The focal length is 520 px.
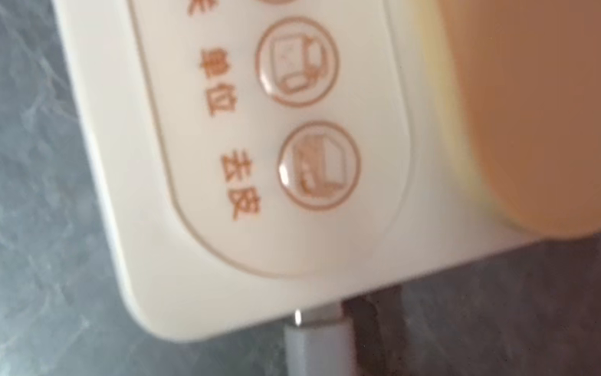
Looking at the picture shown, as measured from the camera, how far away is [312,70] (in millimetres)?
72

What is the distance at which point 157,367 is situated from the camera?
3.80 inches

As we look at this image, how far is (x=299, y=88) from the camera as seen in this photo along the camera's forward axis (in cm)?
7.2

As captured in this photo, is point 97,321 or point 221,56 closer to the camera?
point 221,56

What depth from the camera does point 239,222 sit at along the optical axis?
73 millimetres

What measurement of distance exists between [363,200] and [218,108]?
0.024 metres

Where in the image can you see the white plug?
(321, 370)

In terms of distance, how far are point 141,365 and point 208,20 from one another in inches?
2.34

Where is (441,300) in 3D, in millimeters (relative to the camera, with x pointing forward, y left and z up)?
(101, -27, -20)

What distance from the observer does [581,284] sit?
0.341ft

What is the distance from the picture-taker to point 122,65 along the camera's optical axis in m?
0.070

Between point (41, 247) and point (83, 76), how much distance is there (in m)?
0.035

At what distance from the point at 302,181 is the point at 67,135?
0.045 m

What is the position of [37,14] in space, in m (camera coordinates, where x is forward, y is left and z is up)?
(0.088, 0.045, 0.028)

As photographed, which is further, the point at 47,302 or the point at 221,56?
the point at 47,302

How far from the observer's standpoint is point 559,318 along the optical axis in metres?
0.104

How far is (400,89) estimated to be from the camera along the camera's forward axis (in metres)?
0.073
